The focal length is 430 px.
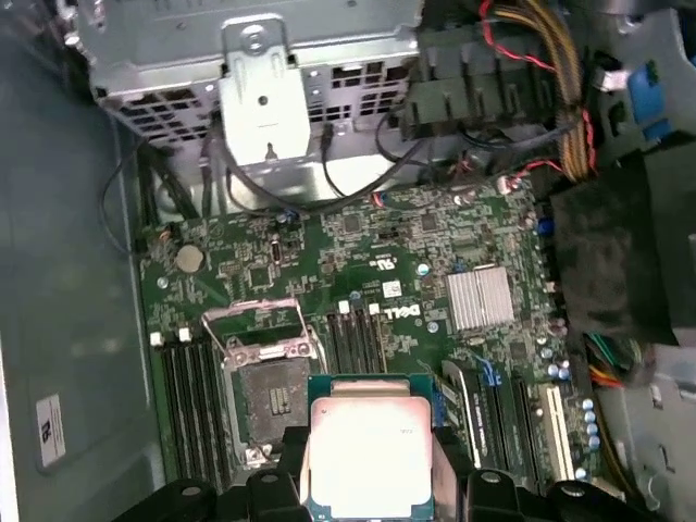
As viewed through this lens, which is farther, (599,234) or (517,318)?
(517,318)

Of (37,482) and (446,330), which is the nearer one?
(37,482)

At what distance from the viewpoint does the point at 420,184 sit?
0.343 metres

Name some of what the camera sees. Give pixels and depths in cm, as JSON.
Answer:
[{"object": "cpu", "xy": [370, 450], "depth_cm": 14.9}, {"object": "black socket", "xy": [269, 385], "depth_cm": 31.7}]

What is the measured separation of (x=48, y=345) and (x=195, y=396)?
0.122 metres

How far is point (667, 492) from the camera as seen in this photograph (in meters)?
0.272

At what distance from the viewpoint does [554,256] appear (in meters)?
0.323

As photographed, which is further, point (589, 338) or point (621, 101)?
point (589, 338)

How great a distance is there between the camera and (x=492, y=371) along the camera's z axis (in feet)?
1.015

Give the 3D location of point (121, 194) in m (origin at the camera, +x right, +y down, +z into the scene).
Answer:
(-0.165, -0.053, 0.316)

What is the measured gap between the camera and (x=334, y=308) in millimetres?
322

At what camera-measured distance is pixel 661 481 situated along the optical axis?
0.903ft

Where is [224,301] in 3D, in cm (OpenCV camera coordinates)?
(-9.0, 2.7, 32.2)

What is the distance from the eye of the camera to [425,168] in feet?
1.085

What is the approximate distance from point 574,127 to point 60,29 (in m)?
0.300

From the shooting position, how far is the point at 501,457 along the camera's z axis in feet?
1.034

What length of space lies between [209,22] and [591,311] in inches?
11.57

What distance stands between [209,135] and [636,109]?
11.13 inches
